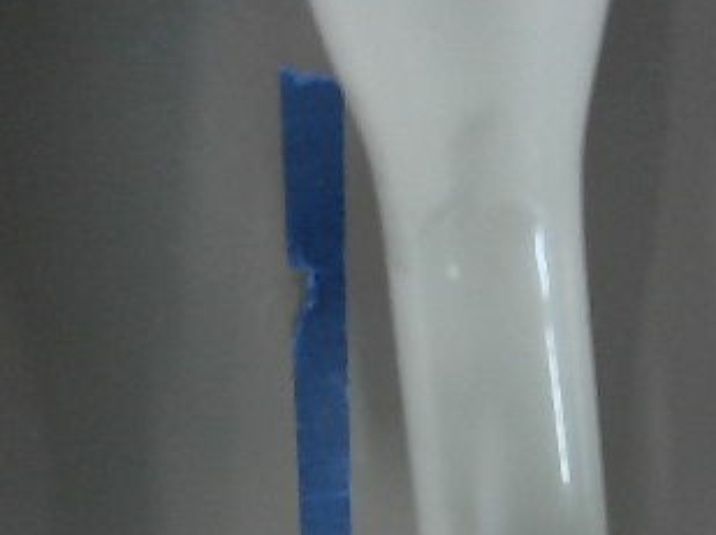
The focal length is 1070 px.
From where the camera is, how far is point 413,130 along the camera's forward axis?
0.117 meters

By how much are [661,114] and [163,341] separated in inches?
3.68

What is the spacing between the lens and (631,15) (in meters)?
0.169

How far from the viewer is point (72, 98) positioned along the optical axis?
174 mm

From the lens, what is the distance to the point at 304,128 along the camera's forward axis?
17.6 centimetres

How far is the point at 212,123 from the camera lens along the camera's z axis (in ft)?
0.577

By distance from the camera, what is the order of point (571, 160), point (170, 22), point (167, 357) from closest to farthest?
point (571, 160), point (170, 22), point (167, 357)

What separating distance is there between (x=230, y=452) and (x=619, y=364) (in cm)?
7.4

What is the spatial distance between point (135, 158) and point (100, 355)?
3.8cm

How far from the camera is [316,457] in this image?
0.202m

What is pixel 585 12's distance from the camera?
4.57 inches

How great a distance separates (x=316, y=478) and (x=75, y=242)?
6.2cm

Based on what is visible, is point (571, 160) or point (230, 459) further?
point (230, 459)

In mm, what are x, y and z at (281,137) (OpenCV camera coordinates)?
(-12, -21, 177)

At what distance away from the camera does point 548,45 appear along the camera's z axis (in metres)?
0.114

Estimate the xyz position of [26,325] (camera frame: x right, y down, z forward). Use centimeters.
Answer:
(-5.7, 1.0, 19.0)

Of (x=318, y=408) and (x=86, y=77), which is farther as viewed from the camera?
(x=318, y=408)

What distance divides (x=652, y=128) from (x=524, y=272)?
66mm

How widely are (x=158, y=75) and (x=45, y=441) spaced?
0.073m

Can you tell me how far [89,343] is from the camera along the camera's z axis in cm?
19.2

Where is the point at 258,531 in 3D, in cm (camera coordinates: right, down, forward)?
(-2.0, 5.2, 20.9)

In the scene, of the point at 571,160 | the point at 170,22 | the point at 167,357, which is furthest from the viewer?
the point at 167,357

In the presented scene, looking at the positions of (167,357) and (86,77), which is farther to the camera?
(167,357)
